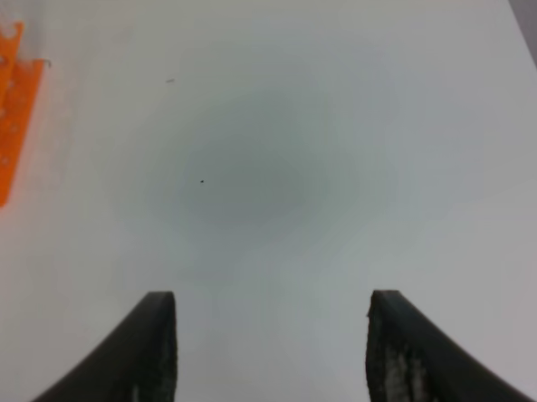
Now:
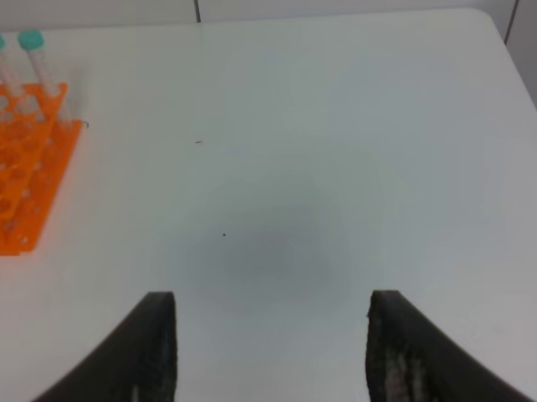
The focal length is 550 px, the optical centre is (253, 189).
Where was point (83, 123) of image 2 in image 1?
[45, 62]
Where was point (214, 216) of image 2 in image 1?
[188, 162]
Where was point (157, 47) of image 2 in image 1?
out of view
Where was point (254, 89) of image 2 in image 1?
[224, 18]
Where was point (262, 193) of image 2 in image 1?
[236, 135]
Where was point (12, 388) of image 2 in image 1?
out of view
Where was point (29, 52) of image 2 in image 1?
out of view
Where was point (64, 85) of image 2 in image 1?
[20, 24]
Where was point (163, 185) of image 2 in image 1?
[134, 129]
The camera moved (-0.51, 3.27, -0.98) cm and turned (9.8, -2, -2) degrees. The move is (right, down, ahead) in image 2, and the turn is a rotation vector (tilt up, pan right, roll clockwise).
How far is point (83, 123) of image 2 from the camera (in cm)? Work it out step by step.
Match in image 1: (45, 62)
Lens distortion: small
Corrected for the turn = (45, 62) rotated by (-9.8, 2, 2) degrees = (74, 153)
Disparity in y = 153 - 123 = 30 px
Pixels from centre = 153 - 189 = -36 px
Depth = (focal length * move down - pixels from centre * move ahead) / disparity = (550 * 3.27 - (-36) * (-0.98)) / 30 = (1798.5 - 35.28) / 30 = 1763.22 / 30 = 58.8 cm
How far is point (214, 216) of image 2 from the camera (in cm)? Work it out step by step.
Match in image 1: (188, 162)
Lens distortion: small
Corrected for the turn = (188, 162) rotated by (-9.8, 2, 2) degrees = (206, 254)
Disparity in y = 254 - 216 = 38 px
Pixels from centre = 254 - 189 = 65 px
Depth = (focal length * move down - pixels from centre * move ahead) / disparity = (550 * 3.27 - 65 * (-0.98)) / 38 = (1798.5 - (-63.7)) / 38 = 1862.2 / 38 = 49.0 cm
